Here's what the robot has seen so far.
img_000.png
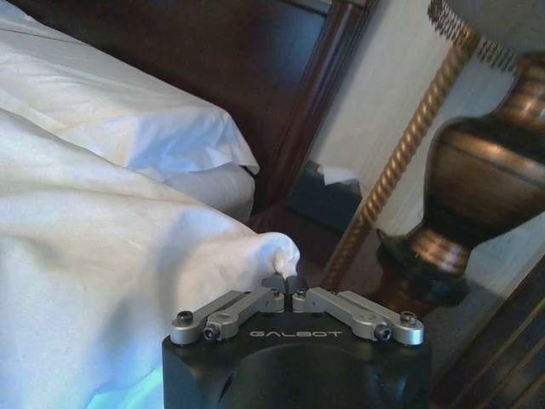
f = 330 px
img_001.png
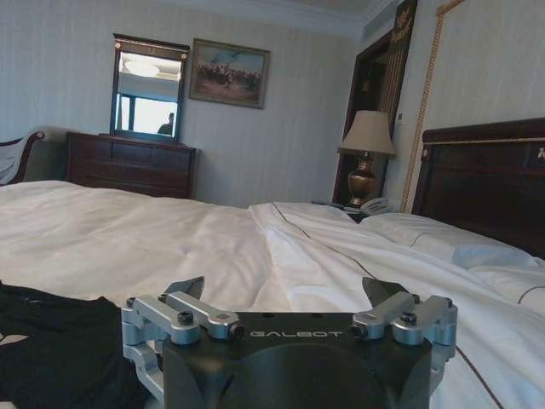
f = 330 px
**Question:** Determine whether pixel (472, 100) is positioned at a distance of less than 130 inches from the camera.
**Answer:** Yep.

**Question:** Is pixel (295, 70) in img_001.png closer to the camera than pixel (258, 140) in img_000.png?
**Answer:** Nope.

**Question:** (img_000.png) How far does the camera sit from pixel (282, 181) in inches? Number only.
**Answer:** 37.2

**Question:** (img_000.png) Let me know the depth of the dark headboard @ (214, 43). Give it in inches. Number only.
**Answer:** 35.2

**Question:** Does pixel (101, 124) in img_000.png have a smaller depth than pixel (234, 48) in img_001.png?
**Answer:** Yep.

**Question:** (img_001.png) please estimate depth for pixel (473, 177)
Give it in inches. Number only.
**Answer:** 65.1

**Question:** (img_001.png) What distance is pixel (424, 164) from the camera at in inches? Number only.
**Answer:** 80.2

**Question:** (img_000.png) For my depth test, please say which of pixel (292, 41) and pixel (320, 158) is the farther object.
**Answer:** pixel (320, 158)

